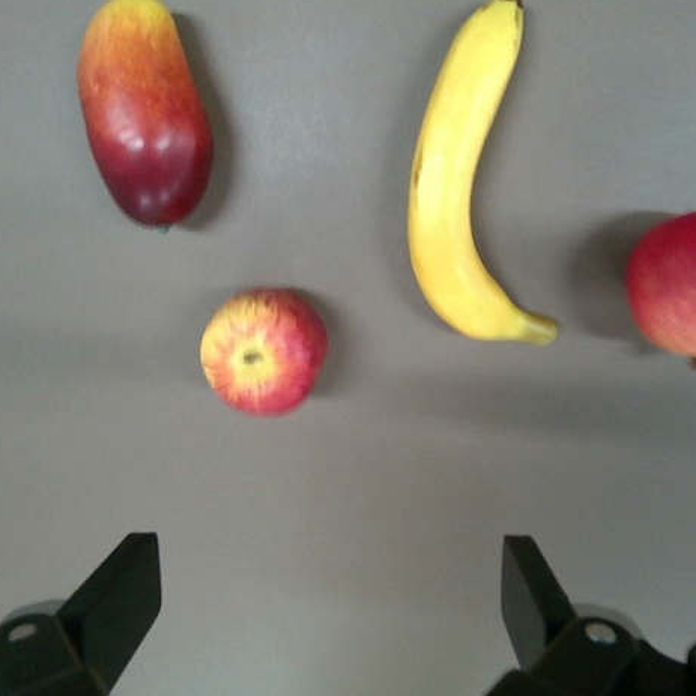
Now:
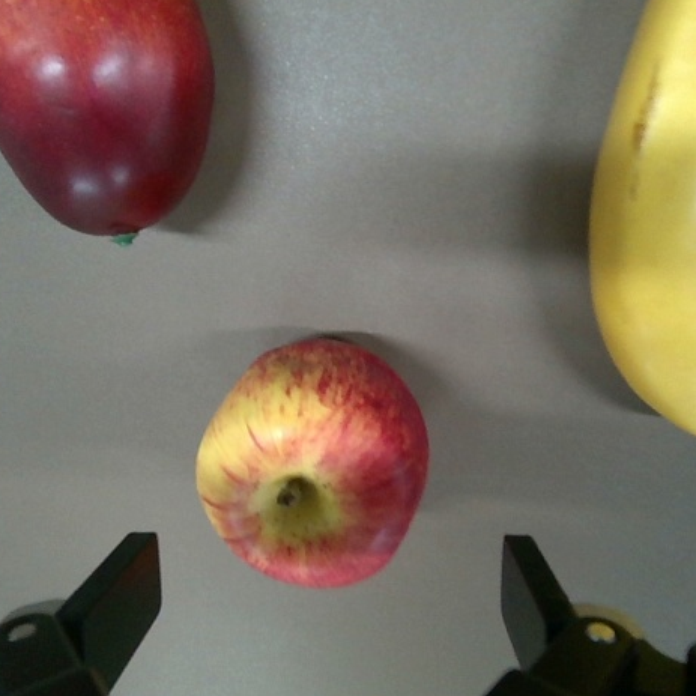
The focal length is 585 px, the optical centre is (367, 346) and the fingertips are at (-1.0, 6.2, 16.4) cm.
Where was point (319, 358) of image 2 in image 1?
[266, 292]
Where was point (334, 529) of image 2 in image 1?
[272, 376]
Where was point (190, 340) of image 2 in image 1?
[195, 293]
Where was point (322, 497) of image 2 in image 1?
[266, 359]
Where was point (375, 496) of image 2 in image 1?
[292, 358]
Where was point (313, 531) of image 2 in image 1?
[261, 377]
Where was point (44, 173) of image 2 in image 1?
[126, 195]
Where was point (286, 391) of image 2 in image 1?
[248, 304]
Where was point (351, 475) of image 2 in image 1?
[280, 346]
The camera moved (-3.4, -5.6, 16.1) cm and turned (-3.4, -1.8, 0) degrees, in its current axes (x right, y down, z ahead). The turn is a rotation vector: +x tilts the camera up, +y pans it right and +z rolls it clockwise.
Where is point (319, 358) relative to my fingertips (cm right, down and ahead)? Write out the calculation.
In image 1: (266, 292)
Lens distortion: small
Corrected for the turn = (266, 292) rotated by (3.4, 1.8, 0) degrees = (284, 257)
Shift in y = 257 - 358 = -101 px
Pixels from centre = 257 - 346 = -89 px
Depth = (focal length * move down - pixels from centre * move ahead) / shift = (585 * (-5.6) - (-89) * 16.1) / (-101) = (-3276 - (-1432.9)) / (-101) = -1843.1 / (-101) = 18.2 cm
Right of the camera = (x - centre x) * depth / focal length = (319 - 367) * 18.2 / 585 = -1.5 cm
Down from the camera = (y - centre y) * depth / focal length = (358 - 346) * 18.2 / 585 = 0.4 cm
From the fingertips = (right, down, depth) - fingertips = (-1.5, 0.4, 18.2) - (-1.0, 6.2, 16.4) = (-0.5, -5.8, 1.8) cm
If I closed now, would that point be between the fingertips? no
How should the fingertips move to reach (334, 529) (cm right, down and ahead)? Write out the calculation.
In image 1: (272, 376)
Lens distortion: small
Corrected for the turn = (272, 376) rotated by (3.4, 1.8, 0) degrees = (291, 341)
Shift in y = 341 - 529 = -188 px
Pixels from centre = 341 - 346 = -5 px
Depth = (focal length * move down - pixels from centre * move ahead) / shift = (585 * (-5.6) - (-5) * 16.1) / (-188) = (-3276 - (-80.5)) / (-188) = -3195.5 / (-188) = 17.0 cm
Right of the camera = (x - centre x) * depth / focal length = (334 - 367) * 17.0 / 585 = -1.0 cm
Down from the camera = (y - centre y) * depth / focal length = (529 - 346) * 17.0 / 585 = 5.3 cm
From the fingertips = (right, down, depth) - fingertips = (-1.0, 5.3, 17.0) - (-1.0, 6.2, 16.4) = (0.0, -0.9, 0.6) cm
If I closed now, would that point be between the fingertips? maybe
